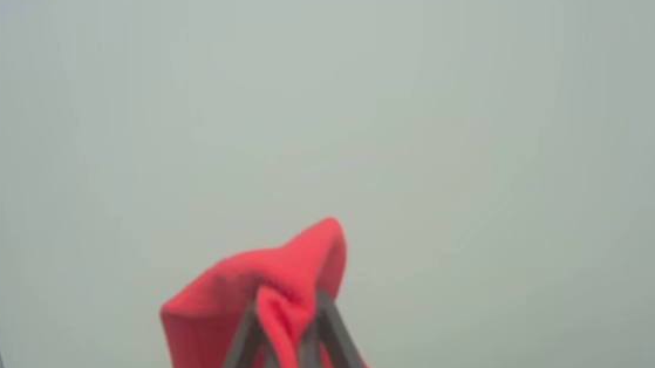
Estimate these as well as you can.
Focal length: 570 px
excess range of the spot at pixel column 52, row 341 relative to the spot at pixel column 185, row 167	4.2 inches
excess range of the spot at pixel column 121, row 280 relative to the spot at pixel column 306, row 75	4.2 inches
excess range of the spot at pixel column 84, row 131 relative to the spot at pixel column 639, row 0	6.2 inches
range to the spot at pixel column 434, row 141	22.8 inches
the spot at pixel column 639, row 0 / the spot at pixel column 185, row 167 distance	18.2 inches
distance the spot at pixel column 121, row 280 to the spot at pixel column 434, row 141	16.5 inches
